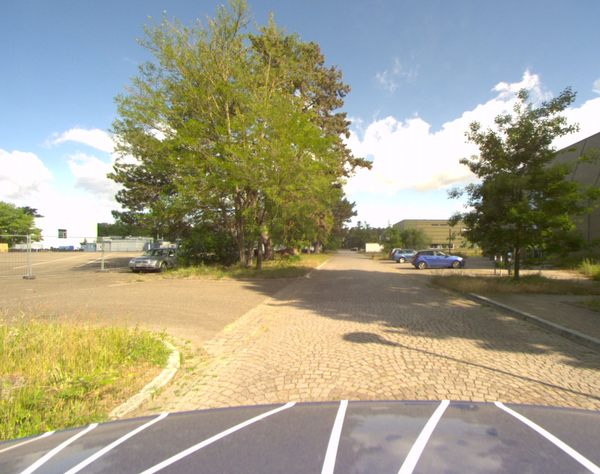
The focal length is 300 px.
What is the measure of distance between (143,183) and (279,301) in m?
16.7

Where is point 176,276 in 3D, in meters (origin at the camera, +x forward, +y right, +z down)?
(16.11, -5.99, 2.00)

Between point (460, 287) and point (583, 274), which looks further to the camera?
point (583, 274)

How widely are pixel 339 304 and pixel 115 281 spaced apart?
12.2 meters

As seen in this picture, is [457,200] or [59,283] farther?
[59,283]

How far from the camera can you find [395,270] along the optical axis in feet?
70.9

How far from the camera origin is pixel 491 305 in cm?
758

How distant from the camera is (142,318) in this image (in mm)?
7657

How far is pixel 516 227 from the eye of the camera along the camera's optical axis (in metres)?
9.18

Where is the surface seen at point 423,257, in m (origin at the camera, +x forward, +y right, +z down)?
(21.58, 9.47, 1.52)

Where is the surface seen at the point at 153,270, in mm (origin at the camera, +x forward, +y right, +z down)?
(18032, -7908, 1920)

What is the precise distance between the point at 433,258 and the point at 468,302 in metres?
13.4

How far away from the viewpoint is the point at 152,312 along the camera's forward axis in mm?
8194

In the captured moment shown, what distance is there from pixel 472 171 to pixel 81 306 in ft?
47.6

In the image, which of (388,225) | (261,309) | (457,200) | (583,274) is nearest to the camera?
(261,309)

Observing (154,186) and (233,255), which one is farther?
(154,186)

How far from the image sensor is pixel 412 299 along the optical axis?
908 centimetres

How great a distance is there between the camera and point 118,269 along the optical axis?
2235 centimetres

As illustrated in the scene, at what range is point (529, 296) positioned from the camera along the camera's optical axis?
837 centimetres

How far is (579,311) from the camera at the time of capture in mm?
6240

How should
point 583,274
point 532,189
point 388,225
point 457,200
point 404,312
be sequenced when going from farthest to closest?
point 388,225, point 583,274, point 457,200, point 532,189, point 404,312

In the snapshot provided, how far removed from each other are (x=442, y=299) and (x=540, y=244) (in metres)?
4.35

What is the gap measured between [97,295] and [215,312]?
558 cm
